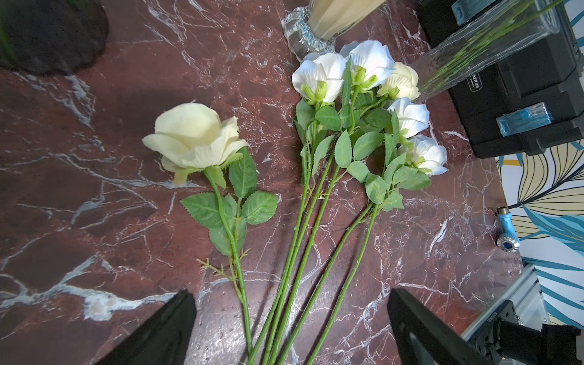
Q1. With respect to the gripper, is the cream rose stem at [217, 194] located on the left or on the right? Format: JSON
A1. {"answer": "left"}

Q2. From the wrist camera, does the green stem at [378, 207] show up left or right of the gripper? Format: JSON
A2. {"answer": "right"}

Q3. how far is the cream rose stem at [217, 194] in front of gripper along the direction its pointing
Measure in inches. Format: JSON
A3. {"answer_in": 5.2}

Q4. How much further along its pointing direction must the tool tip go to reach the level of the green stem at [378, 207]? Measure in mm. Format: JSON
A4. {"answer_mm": 217}

